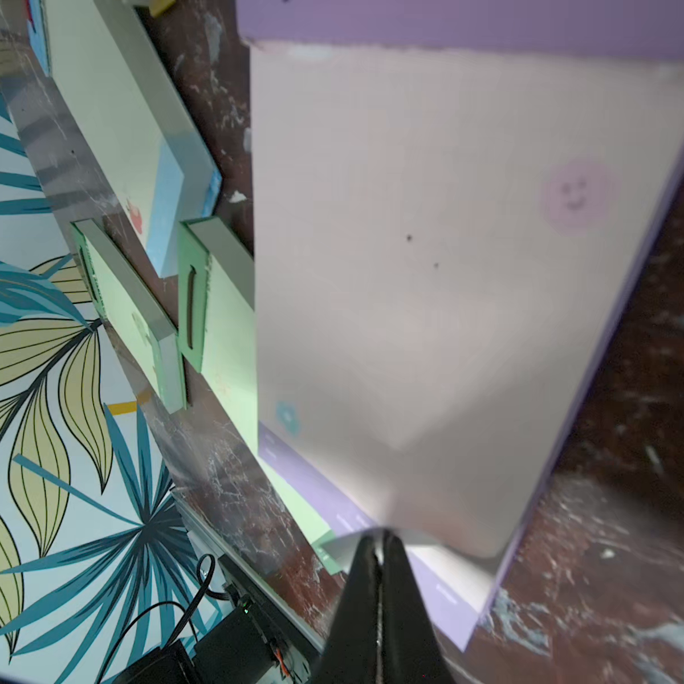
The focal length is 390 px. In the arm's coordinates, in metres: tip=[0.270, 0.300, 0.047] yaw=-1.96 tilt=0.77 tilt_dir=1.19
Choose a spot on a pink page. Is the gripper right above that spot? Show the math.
Pink page: pixel (430, 266)
Where the gripper would land: (415, 518)
Offset right in the image ≈ -0.001 m
Offset up in the image ≈ 0.066 m
Image right, in the arm's axes = (cos(yaw), sin(yaw)) = (cos(-1.96), sin(-1.96)) = (-0.379, -0.925)
Image up, in the arm's axes = (-sin(yaw), cos(yaw)) = (0.925, -0.379)
Move = offset right · image right + offset up · image up = -0.001 · (-0.379, -0.925) + 0.066 · (0.925, -0.379) = (0.061, -0.024) m
Goal = tip + move = (0.270, 0.300) + (0.061, -0.024) = (0.331, 0.276) m
Length of the move = √(0.061² + (-0.024)²) = 0.066 m
Lined up (within 0.02 m)? 0.066 ≥ 0.02, so no
